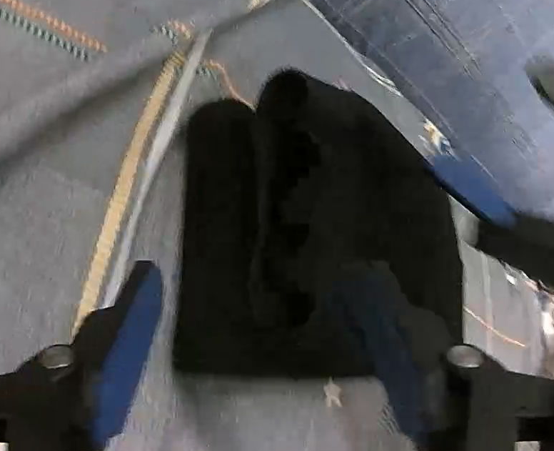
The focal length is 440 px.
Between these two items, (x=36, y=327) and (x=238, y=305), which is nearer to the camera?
(x=36, y=327)

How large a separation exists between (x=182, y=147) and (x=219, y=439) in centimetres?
14.3

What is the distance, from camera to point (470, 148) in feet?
2.073

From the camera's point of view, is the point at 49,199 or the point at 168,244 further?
the point at 168,244

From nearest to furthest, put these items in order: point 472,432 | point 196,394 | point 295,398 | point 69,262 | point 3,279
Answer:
1. point 472,432
2. point 3,279
3. point 69,262
4. point 196,394
5. point 295,398

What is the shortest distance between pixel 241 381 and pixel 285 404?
3.5cm

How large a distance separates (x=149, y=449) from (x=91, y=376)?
0.102 metres

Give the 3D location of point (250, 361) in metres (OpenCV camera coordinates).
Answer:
(-0.011, 0.062, 0.192)

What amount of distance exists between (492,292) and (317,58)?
1.318 ft

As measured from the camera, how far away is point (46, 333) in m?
0.146

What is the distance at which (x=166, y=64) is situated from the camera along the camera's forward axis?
0.696 feet

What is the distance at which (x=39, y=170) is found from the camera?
0.155 metres

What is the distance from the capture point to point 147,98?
20.0cm

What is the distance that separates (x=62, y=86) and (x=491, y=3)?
0.499 m

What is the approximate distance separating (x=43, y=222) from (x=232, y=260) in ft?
0.284

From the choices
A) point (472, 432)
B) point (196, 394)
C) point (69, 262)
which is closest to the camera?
point (472, 432)

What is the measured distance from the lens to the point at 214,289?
0.196 m

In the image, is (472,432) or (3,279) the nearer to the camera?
(472,432)

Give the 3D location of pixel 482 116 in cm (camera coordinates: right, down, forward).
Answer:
(30.2, -15.0, 57.8)

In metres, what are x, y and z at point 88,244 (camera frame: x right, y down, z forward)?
(-0.076, 0.010, 0.166)

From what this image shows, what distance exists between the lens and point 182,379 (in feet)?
0.592

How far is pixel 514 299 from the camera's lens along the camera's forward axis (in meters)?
0.643

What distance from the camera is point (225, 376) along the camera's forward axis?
0.617ft
